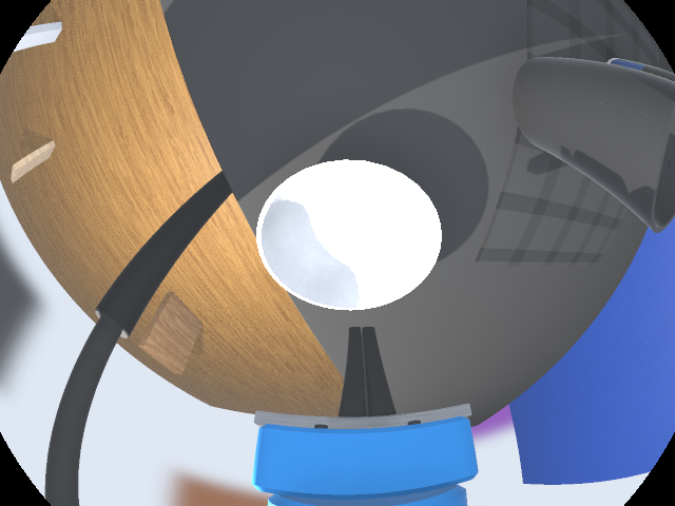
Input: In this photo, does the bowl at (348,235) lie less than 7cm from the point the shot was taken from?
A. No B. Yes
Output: A
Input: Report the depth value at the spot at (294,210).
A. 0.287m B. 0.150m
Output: B
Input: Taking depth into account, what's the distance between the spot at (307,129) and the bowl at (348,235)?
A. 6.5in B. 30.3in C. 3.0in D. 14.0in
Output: C
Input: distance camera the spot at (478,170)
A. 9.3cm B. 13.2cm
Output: B
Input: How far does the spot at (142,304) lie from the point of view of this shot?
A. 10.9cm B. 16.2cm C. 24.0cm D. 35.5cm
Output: D
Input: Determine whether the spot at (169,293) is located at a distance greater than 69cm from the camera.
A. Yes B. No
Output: A
